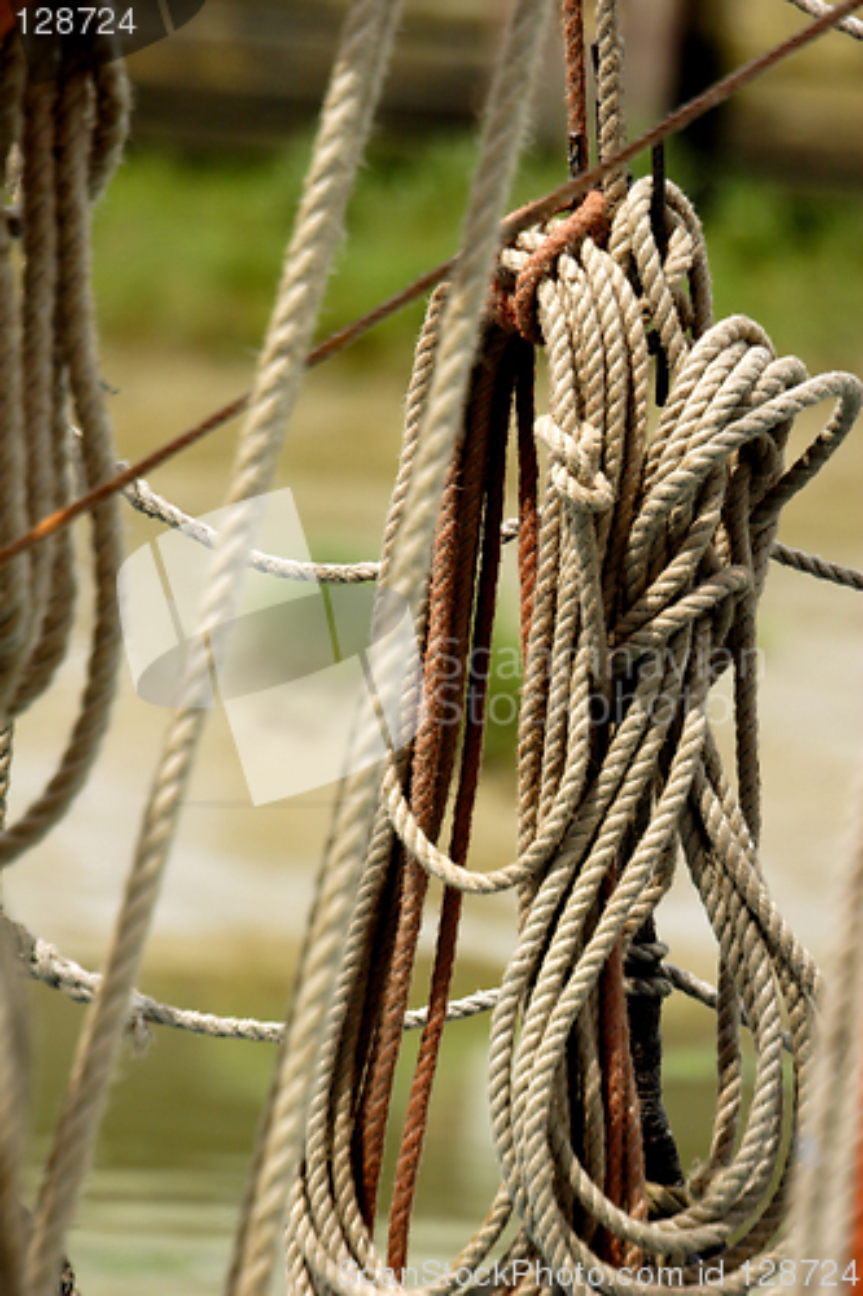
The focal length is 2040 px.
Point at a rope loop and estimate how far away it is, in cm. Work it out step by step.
Position in the image: (545, 260)
Endpoints: (504, 322), (599, 193)
Size in pixels = √((599 - 504)² + (322 - 193)²) = 160 px
Physical size ≈ 12.0 cm
Distance = focal length · physical size / size in pixels = 2040 · 12.0 / 160 = 153.0 cm
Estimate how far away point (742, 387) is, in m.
1.477
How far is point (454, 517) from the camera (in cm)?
154.7
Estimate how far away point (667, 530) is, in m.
1.494
